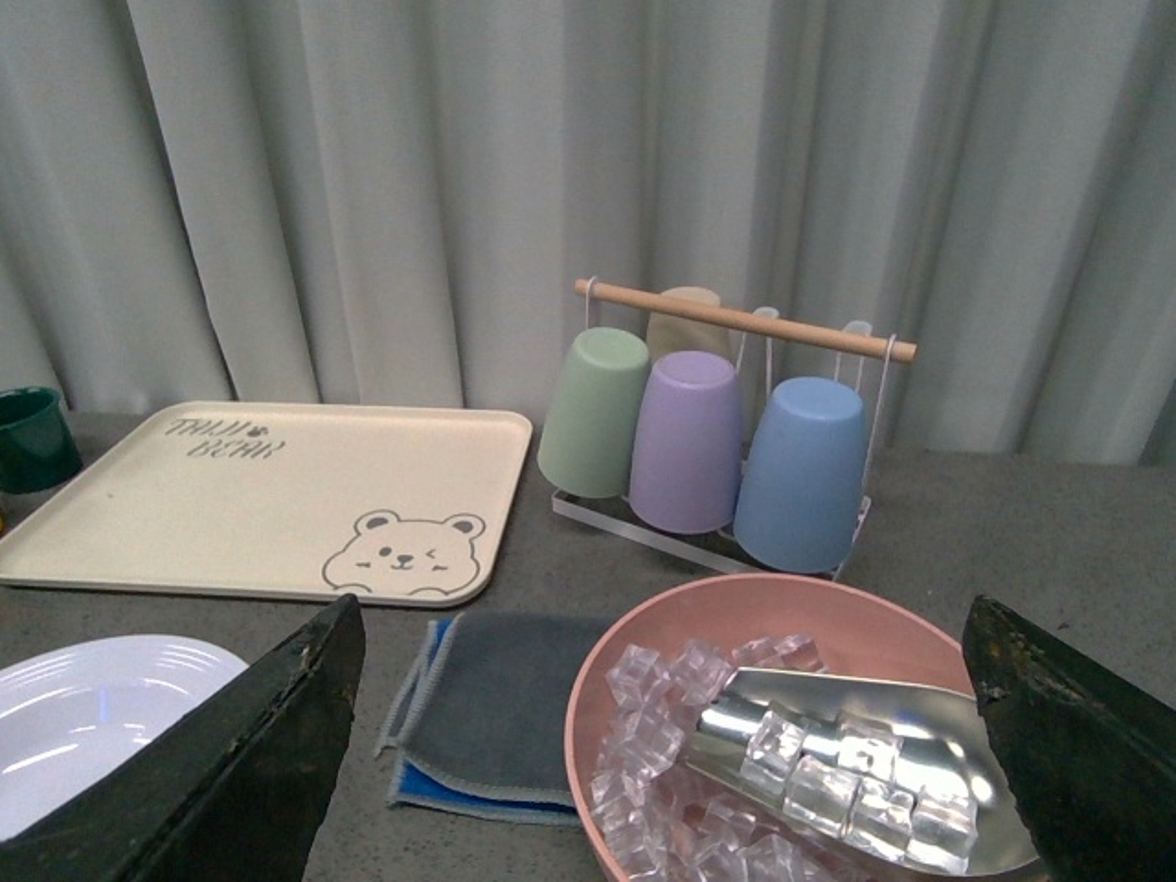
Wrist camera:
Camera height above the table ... 35.3 centimeters
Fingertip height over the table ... 28.3 centimeters
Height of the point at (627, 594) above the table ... 0.0 centimeters
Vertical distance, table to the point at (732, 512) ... 6.6 centimeters
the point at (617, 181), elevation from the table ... 23.8 centimeters
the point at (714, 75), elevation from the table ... 31.6 centimeters
